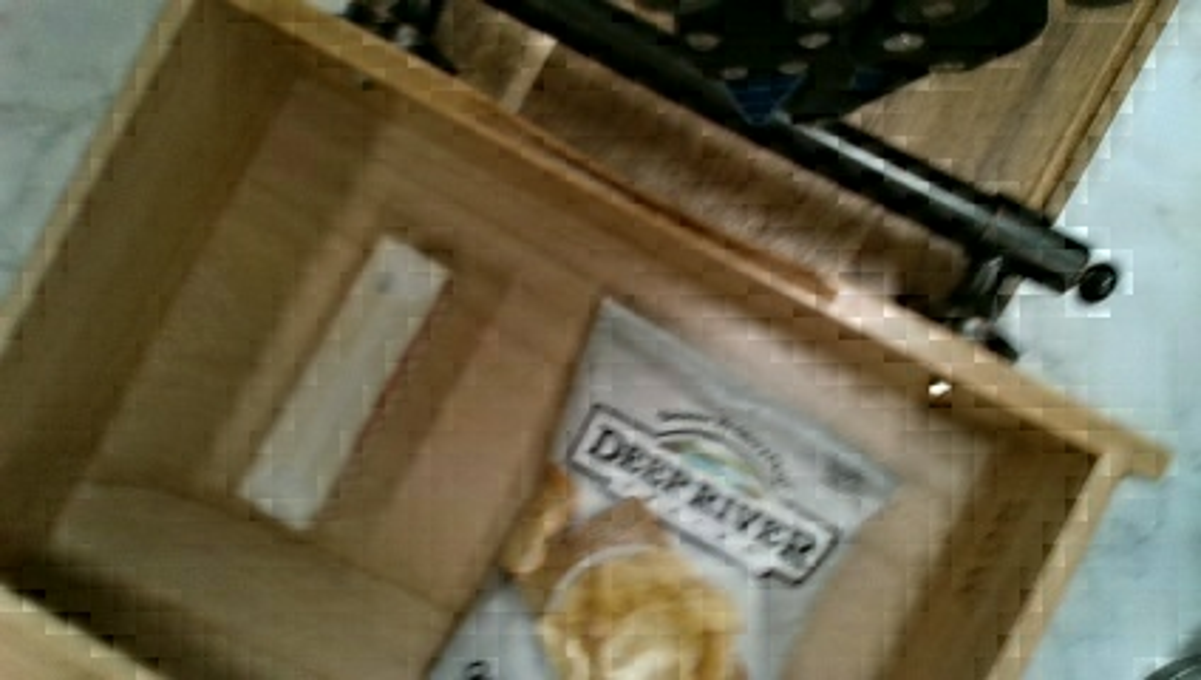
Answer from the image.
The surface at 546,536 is 63 mm above the table.
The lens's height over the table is 393 mm.
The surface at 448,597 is 27 mm above the table.
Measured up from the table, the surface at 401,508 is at 27 mm.
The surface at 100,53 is 0 mm above the table.
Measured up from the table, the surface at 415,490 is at 27 mm.
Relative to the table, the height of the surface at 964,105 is 19 mm.
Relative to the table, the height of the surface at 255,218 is 30 mm.
